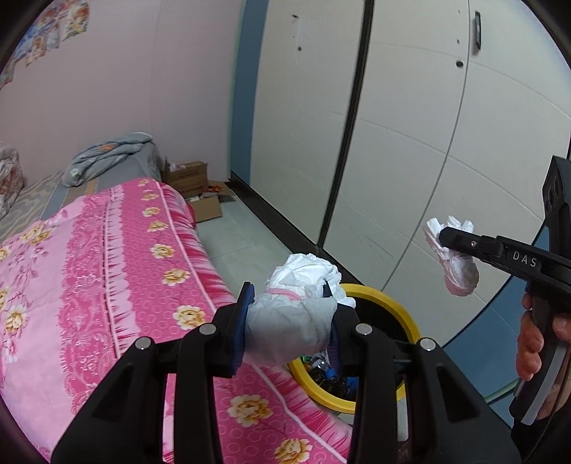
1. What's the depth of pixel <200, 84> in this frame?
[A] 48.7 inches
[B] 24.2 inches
A
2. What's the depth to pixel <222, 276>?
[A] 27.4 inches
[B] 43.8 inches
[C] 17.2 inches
B
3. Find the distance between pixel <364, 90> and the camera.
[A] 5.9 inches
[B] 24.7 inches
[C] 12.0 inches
B
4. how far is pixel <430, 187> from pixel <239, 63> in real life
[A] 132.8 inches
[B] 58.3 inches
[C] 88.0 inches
B
